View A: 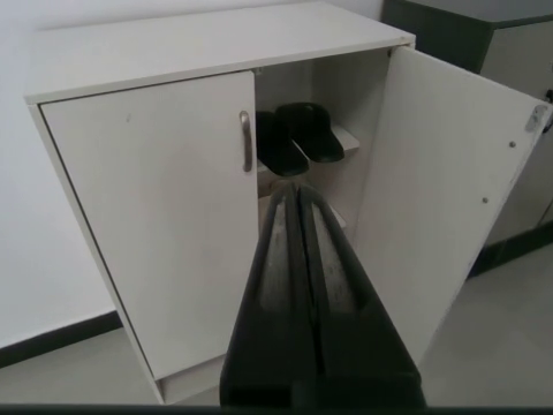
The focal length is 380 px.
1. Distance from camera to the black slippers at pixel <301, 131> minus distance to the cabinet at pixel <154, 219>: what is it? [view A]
0.192 meters.
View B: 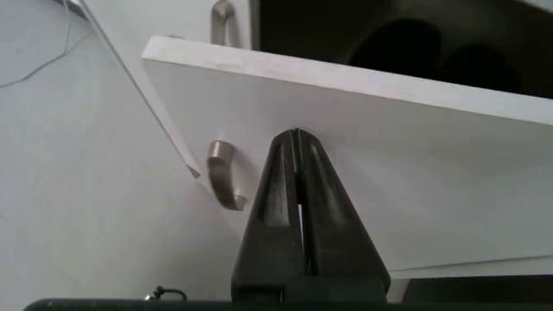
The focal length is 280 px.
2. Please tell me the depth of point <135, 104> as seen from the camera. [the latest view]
0.961 meters.
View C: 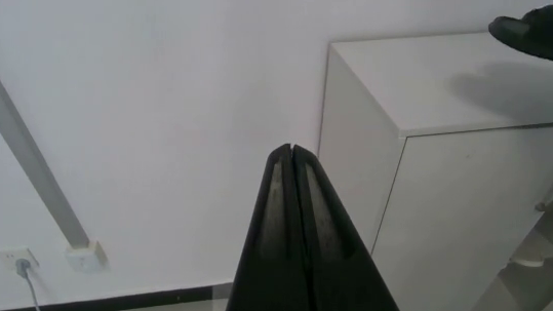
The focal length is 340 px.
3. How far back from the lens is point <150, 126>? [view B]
0.923 meters.
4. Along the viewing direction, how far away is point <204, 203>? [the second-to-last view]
0.822 meters.
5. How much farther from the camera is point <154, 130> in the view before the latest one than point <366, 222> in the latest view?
0.490 meters.
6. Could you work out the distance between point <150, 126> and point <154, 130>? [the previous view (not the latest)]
0.023 meters.
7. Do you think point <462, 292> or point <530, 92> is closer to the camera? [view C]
Point <530, 92>.
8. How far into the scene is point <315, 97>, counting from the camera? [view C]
0.583 meters.
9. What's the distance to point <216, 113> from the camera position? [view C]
0.574 meters.
